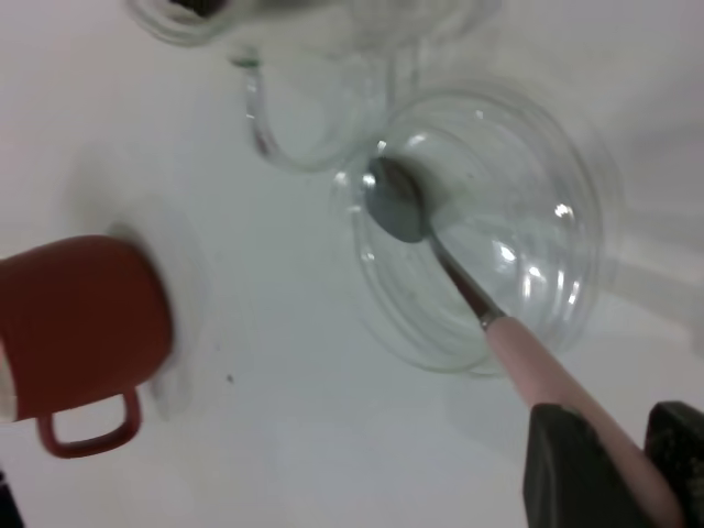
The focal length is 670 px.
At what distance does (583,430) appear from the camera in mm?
111

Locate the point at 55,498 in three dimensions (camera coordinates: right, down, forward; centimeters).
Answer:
(-29.6, 23.3, 68.8)

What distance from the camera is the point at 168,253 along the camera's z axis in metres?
0.360

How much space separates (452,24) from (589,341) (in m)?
0.098

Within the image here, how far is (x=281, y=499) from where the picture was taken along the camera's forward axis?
0.341 m

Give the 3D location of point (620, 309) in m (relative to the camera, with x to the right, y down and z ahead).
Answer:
(0.073, 0.010, 0.179)

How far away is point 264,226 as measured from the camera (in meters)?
0.288

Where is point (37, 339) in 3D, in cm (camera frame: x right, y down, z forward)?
(-14.8, 3.3, 32.5)

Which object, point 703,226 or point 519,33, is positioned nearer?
point 703,226

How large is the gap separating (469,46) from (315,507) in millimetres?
223

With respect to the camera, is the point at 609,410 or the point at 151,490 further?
the point at 151,490

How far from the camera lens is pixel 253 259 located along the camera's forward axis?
30.1 cm

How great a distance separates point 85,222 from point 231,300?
0.162 metres

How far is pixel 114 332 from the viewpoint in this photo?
350 mm

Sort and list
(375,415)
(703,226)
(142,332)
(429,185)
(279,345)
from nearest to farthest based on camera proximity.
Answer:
1. (703,226)
2. (429,185)
3. (375,415)
4. (279,345)
5. (142,332)

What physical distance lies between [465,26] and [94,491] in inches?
20.91

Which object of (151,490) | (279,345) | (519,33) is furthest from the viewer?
(151,490)

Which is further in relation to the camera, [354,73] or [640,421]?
[354,73]

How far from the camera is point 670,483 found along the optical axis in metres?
0.117

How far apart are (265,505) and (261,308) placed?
11.6 centimetres

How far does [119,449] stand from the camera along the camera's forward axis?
0.504m

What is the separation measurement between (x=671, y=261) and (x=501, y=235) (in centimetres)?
4.9

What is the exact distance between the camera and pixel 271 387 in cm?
32.0
